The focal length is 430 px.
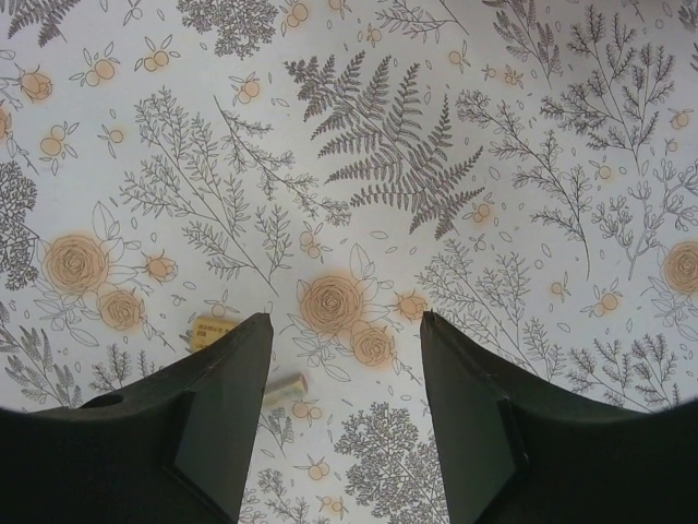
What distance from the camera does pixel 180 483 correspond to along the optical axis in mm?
71

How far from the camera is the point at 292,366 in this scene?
0.298 meters

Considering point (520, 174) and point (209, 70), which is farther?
point (520, 174)

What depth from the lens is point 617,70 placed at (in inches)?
11.82

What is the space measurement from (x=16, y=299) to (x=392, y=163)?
0.873ft

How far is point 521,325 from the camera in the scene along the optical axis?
12.12 inches

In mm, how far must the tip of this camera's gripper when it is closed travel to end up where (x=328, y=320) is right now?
150

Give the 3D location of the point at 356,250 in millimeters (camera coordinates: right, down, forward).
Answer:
(5, -11, 295)

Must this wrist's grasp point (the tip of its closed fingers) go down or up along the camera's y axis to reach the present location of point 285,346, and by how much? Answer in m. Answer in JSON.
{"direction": "down", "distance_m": 0.036}

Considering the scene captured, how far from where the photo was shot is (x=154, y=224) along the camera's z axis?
0.284 metres

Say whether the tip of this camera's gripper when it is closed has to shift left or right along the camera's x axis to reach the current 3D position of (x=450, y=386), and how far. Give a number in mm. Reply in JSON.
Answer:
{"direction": "right", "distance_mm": 27}

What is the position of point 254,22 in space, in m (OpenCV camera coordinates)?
(-0.062, -0.161, 0.280)

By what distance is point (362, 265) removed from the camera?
296 mm

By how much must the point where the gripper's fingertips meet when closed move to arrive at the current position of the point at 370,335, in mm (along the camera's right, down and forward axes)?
(16, 29, 151)

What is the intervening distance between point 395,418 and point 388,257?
0.116 m

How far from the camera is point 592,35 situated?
0.297 metres

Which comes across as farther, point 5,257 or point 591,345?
point 591,345

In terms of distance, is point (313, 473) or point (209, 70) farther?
point (313, 473)

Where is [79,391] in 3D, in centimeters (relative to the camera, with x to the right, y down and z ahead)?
(-18.3, 8.4, 28.7)

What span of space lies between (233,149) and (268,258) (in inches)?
2.99

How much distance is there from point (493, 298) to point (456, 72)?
159 millimetres

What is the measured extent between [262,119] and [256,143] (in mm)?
16

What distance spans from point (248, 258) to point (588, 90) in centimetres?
26.6

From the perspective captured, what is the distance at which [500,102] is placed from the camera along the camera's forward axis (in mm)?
296

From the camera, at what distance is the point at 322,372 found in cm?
29.9
